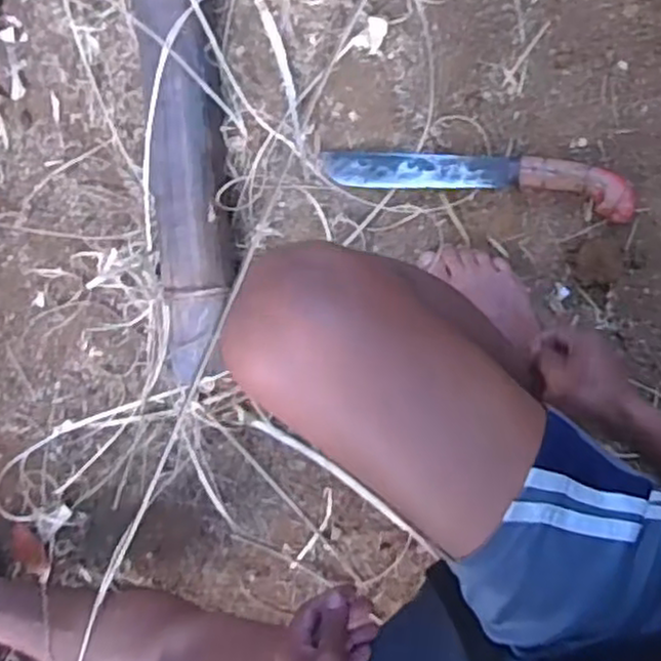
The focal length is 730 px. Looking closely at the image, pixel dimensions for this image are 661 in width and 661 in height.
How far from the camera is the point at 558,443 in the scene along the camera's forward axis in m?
0.438

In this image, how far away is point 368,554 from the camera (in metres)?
0.904

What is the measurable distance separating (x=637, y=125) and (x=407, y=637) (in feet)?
1.877

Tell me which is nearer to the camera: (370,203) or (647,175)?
(647,175)

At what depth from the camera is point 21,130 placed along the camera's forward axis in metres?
0.927

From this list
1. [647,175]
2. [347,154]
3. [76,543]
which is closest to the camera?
[647,175]

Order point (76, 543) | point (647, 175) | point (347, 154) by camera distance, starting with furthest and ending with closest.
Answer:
point (76, 543) → point (347, 154) → point (647, 175)

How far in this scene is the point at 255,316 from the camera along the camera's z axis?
1.423 feet

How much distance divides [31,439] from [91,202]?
31.3cm

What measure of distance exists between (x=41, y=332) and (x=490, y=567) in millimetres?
713

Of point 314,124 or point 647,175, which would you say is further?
point 314,124

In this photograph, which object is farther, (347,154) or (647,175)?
(347,154)

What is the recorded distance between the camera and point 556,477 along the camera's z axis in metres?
0.417

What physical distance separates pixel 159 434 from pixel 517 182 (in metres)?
0.518

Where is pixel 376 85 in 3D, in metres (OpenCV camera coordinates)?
(0.057, -0.284, 0.832)

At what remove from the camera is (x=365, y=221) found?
85.2 cm

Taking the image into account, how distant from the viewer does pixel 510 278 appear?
0.807m

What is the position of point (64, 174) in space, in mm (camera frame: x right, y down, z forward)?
(-312, -190, 927)

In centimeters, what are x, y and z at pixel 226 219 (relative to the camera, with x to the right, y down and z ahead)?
(-11.2, -12.8, 85.6)

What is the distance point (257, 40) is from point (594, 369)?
538 millimetres

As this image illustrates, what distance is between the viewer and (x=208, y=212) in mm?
821

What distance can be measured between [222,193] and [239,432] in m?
0.292

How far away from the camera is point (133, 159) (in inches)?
35.40
